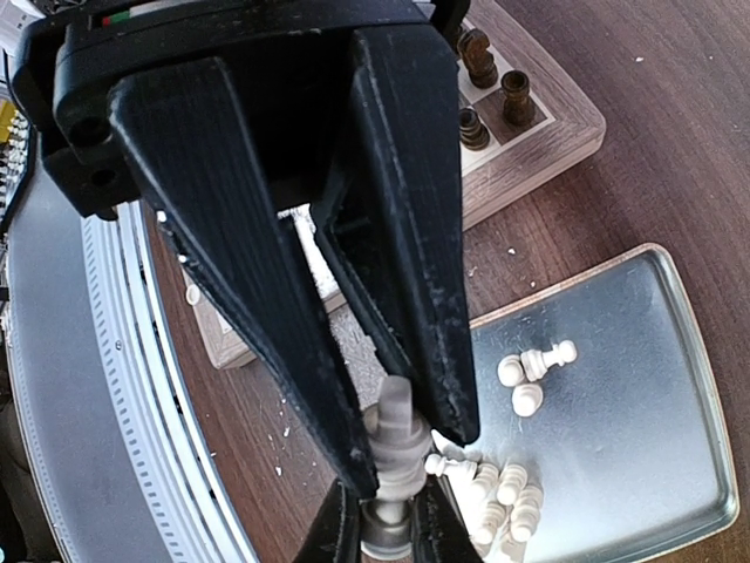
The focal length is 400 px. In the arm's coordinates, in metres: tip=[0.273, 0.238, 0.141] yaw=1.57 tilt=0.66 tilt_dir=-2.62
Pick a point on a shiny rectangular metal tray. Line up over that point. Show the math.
Shiny rectangular metal tray: at (626, 450)
Going straight down, the gripper lands at: (387, 492)
Error right in the image ≈ 0.088 m
Error up in the image ≈ -0.029 m, after correcting for the viewing angle (in raw pixels, the point is above the landing spot)
Image right, in the arm's axes = (cos(yaw), sin(yaw)) = (cos(1.57), sin(1.57)) = (0.001, 1.000)
Image up, in the arm's axes = (-sin(yaw), cos(yaw)) = (-1.000, 0.001)
Move = error right × image right + error up × image up = 0.088 × (0.001, 1.000) + (-0.029) × (-1.000, 0.001) = (0.029, 0.088) m
New position = tip + move = (0.273, 0.238) + (0.029, 0.088) = (0.302, 0.326) m
Length of the move = √(0.029² + 0.088²) = 0.093 m
Lined up before moving (within 0.02 m)? 0.093 ≥ 0.02, so no
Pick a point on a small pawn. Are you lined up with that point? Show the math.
Small pawn: at (537, 363)
Going straight down, the gripper lands at: (387, 492)
Error right in the image ≈ 0.037 m
Error up in the image ≈ 0.025 m
Image right, in the arm's axes = (cos(yaw), sin(yaw)) = (cos(1.57), sin(1.57)) = (0.001, 1.000)
Image up, in the arm's axes = (-sin(yaw), cos(yaw)) = (-1.000, 0.001)
Move = error right × image right + error up × image up = 0.037 × (0.001, 1.000) + 0.025 × (-1.000, 0.001) = (-0.025, 0.037) m
New position = tip + move = (0.273, 0.238) + (-0.025, 0.037) = (0.248, 0.275) m
Length of the move = √((-0.025)² + 0.037²) = 0.045 m
Lined up (within 0.02 m)? 0.045 ≥ 0.02, so no
